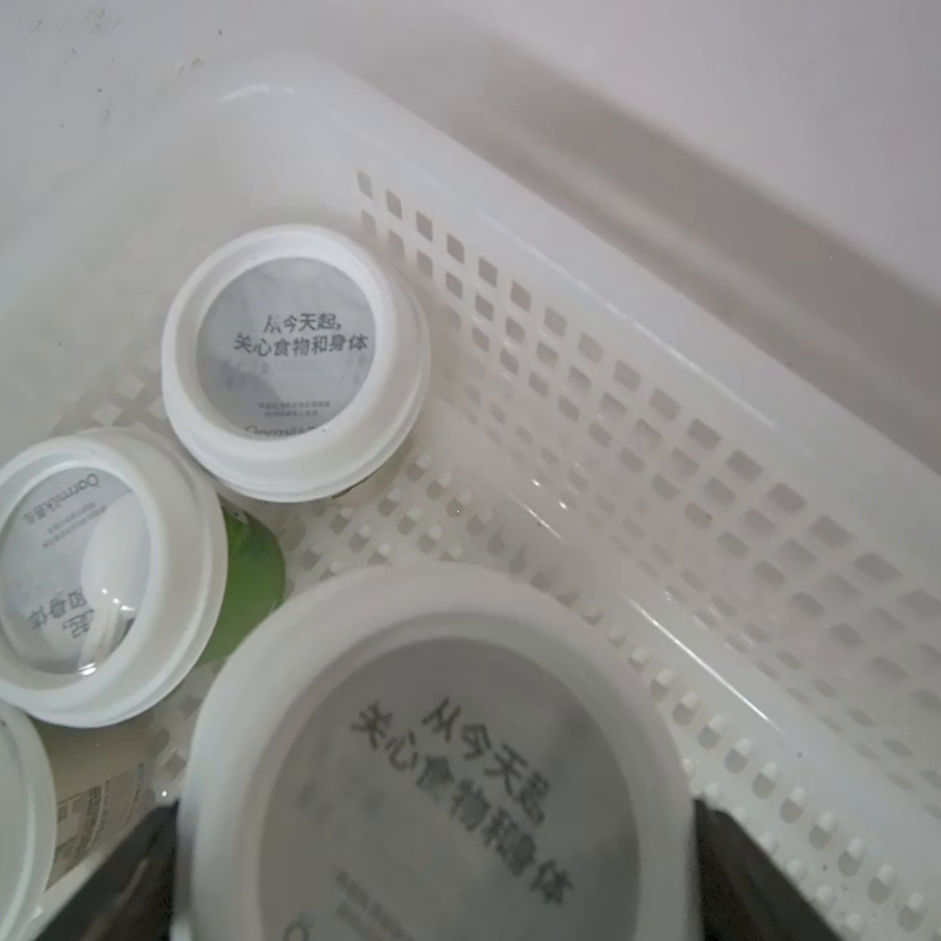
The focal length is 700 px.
Q: If the yogurt cup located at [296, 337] were pushed sideways toward the image's middle, would it go right or left?
A: right
Q: Between the yogurt cup and the image centre, which has the smaller pixel x-coordinate, the object or the centre?
A: the object
